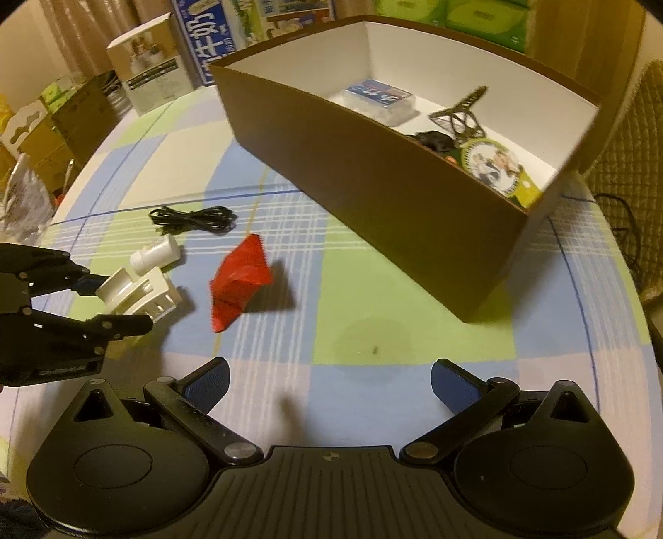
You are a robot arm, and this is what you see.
Between the round badge @ (491, 164) and the blue pack @ (379, 98), the nearer to the camera turns out to be the round badge.
The blue pack @ (379, 98) and the point at (572, 132) are 228 mm apart.
The camera is separated from the brown box @ (373, 187) by 191 mm.
Going straight from the round badge @ (491, 164) to the brown box @ (373, 187) covers 145 mm.
From the packet @ (240, 282) to the point at (182, 167) it is 251 mm.
